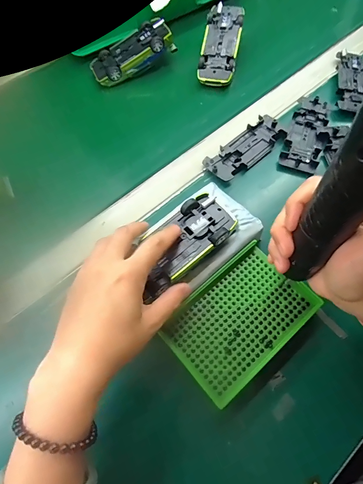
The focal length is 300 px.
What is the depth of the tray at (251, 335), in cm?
29.4
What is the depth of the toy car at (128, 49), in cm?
46.6
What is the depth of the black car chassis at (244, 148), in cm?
39.2
